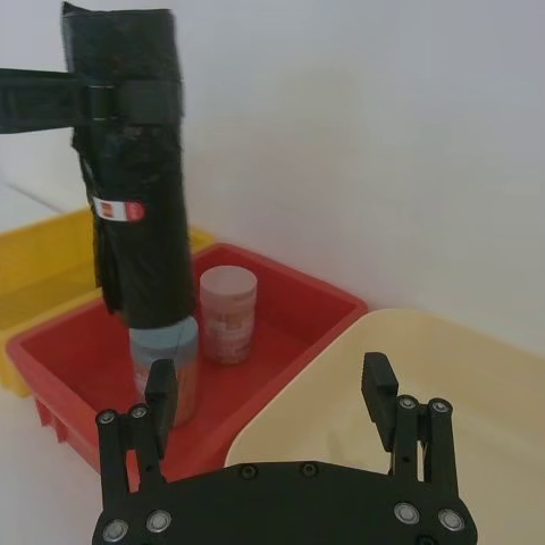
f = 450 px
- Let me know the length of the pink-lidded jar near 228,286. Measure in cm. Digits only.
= 8.9
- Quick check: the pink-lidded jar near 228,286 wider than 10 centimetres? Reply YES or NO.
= NO
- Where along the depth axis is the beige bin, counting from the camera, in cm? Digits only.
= 34.4
